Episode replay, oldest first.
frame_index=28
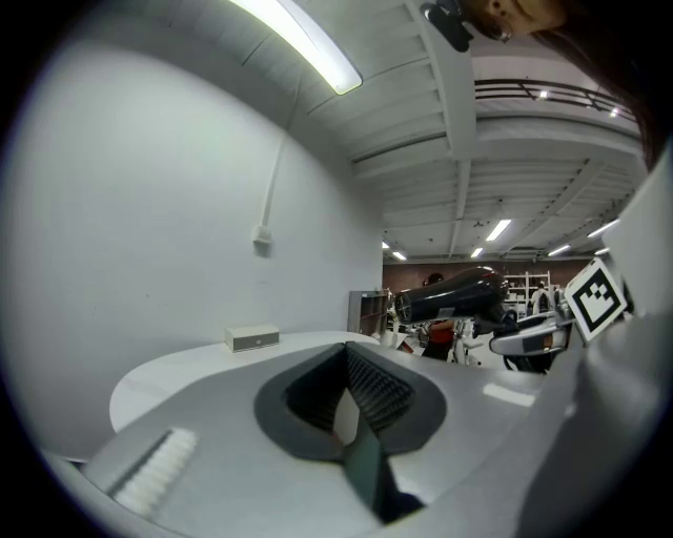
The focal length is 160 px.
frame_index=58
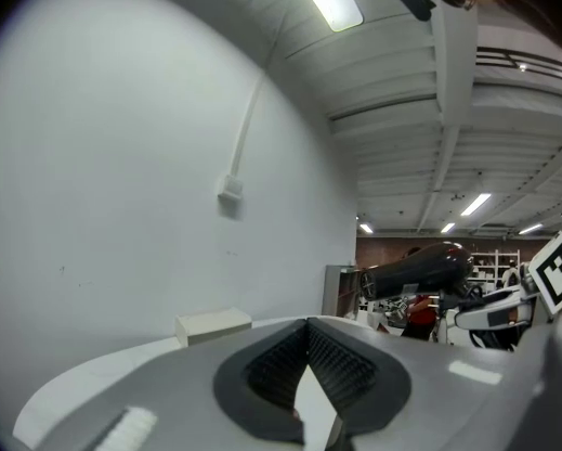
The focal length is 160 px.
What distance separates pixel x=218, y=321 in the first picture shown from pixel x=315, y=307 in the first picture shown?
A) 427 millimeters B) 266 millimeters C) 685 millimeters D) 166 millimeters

C) 685 millimeters

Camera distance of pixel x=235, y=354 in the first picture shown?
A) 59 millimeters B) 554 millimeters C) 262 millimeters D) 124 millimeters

B) 554 millimeters

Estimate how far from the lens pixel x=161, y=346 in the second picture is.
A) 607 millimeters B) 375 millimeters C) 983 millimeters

B) 375 millimeters

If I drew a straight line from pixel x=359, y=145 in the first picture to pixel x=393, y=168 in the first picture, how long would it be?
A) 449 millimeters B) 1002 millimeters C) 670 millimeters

A) 449 millimeters

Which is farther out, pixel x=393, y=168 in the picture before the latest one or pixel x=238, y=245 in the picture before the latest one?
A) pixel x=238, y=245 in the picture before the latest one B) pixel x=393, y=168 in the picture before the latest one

B) pixel x=393, y=168 in the picture before the latest one

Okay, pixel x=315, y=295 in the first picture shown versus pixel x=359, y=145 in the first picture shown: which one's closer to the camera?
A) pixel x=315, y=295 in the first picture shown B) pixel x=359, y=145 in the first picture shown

A) pixel x=315, y=295 in the first picture shown

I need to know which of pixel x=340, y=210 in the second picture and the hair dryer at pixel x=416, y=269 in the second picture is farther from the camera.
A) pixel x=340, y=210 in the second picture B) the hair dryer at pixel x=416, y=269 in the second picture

A) pixel x=340, y=210 in the second picture

